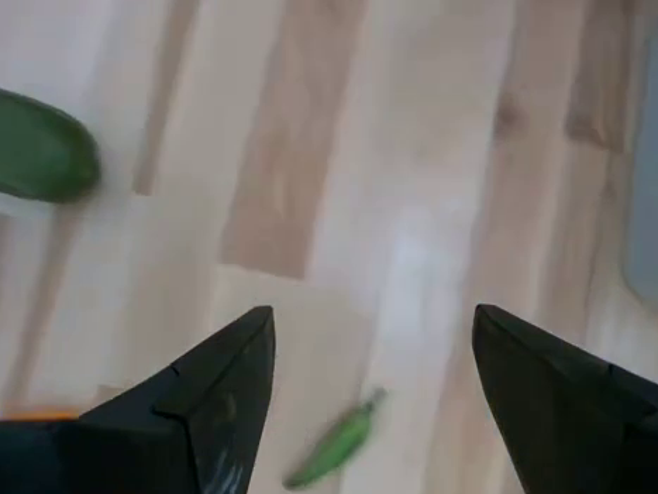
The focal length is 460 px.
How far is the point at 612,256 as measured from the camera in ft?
0.875

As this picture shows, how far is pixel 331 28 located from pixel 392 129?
0.066 metres

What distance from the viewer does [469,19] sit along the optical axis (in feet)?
0.881

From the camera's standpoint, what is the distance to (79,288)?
0.772 feet

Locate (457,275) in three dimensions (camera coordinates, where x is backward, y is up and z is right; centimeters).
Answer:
(-25.6, -1.6, 7.2)

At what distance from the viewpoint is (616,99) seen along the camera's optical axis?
27.4cm

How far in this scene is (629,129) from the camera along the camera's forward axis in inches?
10.78

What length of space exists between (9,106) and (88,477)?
8.55 inches

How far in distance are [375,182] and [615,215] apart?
14.5 cm

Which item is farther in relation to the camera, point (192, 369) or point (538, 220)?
point (538, 220)

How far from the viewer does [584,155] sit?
26.9 cm

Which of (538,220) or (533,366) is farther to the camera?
(538,220)

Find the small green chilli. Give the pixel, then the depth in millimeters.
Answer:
[337,438], 234 millimeters

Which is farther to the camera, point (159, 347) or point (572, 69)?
point (572, 69)

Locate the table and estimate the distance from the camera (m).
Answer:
(341, 163), 0.254 m

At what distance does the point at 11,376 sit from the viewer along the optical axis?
9.01 inches

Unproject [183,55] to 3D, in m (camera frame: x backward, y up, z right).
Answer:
(-0.250, 0.104, -0.079)

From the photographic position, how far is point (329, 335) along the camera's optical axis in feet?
0.809

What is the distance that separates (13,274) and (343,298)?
169mm
